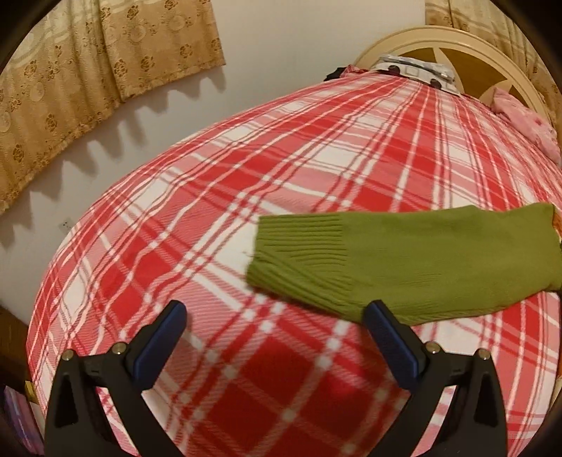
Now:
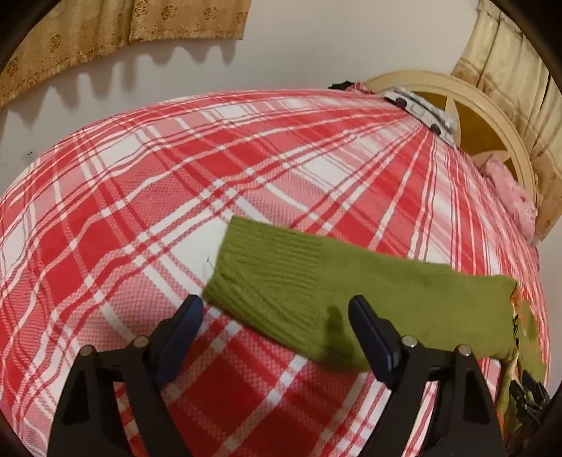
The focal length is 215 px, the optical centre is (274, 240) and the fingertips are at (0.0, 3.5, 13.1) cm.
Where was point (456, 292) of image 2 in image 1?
[489, 231]
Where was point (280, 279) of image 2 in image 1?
[311, 256]
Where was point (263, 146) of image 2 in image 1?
[273, 154]
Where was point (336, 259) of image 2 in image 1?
[360, 228]
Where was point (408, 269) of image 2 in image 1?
[434, 220]
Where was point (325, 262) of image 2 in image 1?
[350, 233]
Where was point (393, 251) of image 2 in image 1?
[416, 208]
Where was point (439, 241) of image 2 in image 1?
[463, 187]
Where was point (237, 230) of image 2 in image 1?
[266, 226]
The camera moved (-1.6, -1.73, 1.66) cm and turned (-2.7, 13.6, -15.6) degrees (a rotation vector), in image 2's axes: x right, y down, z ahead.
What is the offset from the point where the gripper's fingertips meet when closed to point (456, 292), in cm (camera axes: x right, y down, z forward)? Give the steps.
In image 1: (489, 231)
Lens distortion: too large to triangulate
Depth by eye ~ 15.2 cm
Right of the camera ~ 18.1 cm
Down from the camera ~ 5.2 cm
From the fingertips = (right, down, depth) - fingertips = (18.1, 5.2, 15.2) - (0.0, 3.5, 13.1) = (18.1, 1.7, 2.1) cm
Between the fingers? no
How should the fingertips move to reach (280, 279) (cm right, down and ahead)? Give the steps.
In image 1: (311, 256)
Lens distortion: small
Without the rotation = (311, 256) rotated by (2.7, -13.6, 15.6) degrees = (256, 248)
Parallax in y = 248 - 279 = -31 px
Pixels from centre = 248 - 240 = 8 px
Depth = (focal length * move down - pixels from centre * move ahead) / parallax = (215 * (-1.73) - 8 * 1.66) / (-31) = (-371.95 - 13.28) / (-31) = -385.23 / (-31) = 12.4 cm
Right of the camera = (x - centre x) * depth / focal length = (280 - 274) * 12.4 / 215 = 0.3 cm
Down from the camera = (y - centre y) * depth / focal length = (279 - 240) * 12.4 / 215 = 2.2 cm
From the fingertips = (right, down, depth) - fingertips = (0.3, 2.2, 12.4) - (0.0, 3.5, 13.1) = (0.3, -1.3, -0.7) cm
Between the fingers? maybe
